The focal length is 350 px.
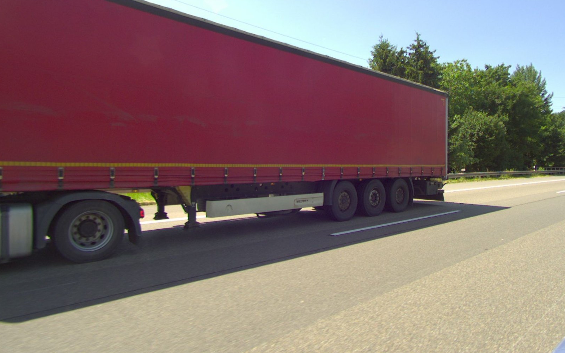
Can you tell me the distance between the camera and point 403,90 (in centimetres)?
1051

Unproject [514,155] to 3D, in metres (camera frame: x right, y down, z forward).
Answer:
(31.64, -2.69, 46.51)

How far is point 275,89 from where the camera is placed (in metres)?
7.40

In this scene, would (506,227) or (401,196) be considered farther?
(401,196)

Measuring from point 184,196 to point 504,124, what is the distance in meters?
43.2

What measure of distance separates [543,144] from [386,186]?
64667 millimetres

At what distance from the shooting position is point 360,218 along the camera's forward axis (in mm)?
9165

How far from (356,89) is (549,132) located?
63743 mm

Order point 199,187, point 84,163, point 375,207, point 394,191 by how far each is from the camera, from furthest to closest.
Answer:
point 394,191
point 375,207
point 199,187
point 84,163

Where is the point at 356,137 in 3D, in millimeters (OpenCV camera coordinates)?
(1939, -997, 9104)

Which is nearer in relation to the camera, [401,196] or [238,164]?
[238,164]

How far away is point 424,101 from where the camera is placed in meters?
11.3

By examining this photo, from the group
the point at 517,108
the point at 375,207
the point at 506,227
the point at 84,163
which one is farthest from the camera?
the point at 517,108

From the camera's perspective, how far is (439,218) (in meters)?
9.24

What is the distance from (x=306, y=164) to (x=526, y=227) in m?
5.25

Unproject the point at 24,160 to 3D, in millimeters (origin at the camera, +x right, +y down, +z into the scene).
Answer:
(-3388, -209, 4746)

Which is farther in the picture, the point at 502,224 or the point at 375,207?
the point at 375,207

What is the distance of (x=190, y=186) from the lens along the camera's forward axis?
6583 mm

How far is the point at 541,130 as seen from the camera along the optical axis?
47.9 meters

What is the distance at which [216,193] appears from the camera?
6993 millimetres

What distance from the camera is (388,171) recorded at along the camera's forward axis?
10057 mm

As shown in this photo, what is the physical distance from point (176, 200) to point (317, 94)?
13.2 ft

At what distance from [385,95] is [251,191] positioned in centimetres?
500
